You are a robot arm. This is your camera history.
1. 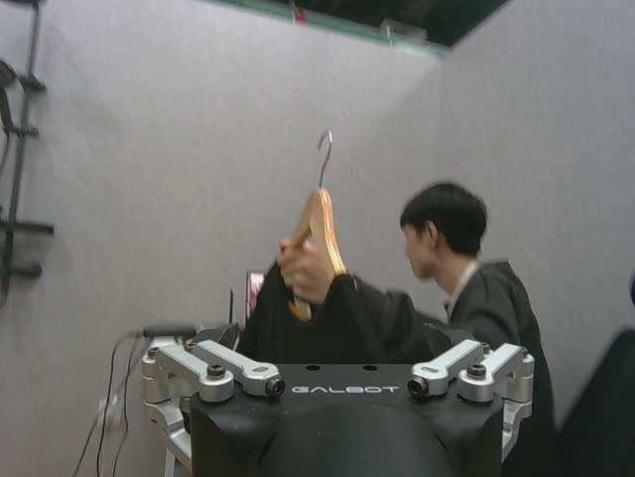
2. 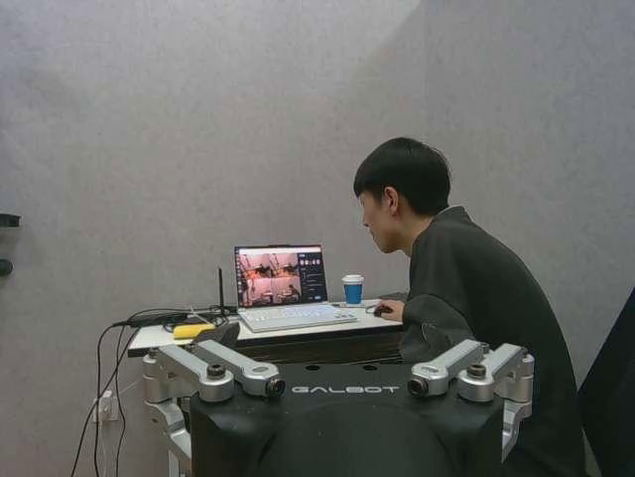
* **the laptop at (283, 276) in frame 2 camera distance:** 4.8 ft
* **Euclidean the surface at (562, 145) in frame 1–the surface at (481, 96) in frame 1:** 1.7 ft
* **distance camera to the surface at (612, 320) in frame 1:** 3.6 ft
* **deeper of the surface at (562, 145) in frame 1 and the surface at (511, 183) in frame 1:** the surface at (511, 183) in frame 1
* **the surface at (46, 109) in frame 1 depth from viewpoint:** 5.0 ft
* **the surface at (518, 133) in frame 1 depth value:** 4.9 ft
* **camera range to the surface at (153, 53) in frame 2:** 5.0 ft
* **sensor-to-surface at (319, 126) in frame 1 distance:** 6.0 ft
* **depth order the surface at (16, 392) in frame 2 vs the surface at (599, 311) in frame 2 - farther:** the surface at (16, 392) in frame 2
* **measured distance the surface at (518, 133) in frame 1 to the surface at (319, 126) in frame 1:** 2.8 ft
